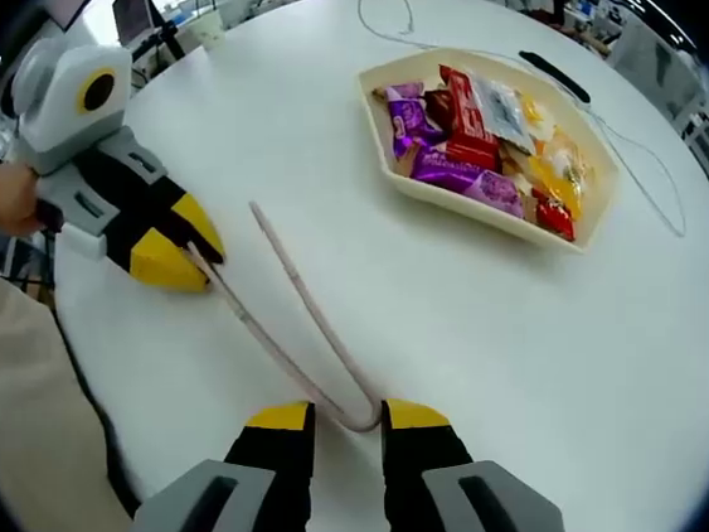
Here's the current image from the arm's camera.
(1) Ranking the point at 489,217 and the point at 548,112 by distance from the camera, which comes out farther?
Solution: the point at 548,112
(2) depth of the point at 357,216
Use cm. Roughly is fine.
Solution: 16 cm
(3) How far away does the point at 266,317 sit from the point where this was shot? Use cm. Roughly is fine.
Solution: 14 cm
(4) what's the real distance the point at 304,342 to the point at 266,317
Use cm. Roughly is fine.
Solution: 3 cm
(5) What's the z-distance of the point at 233,279 from the camera? Use cm. Roughly is fine.
Solution: 16 cm
(6) Camera distance of the point at 304,342? Use cm. Roughly is fine.
Solution: 14 cm
(7) Find the depth of the point at 428,154. Use cm. Roughly is fine.
Solution: 14 cm
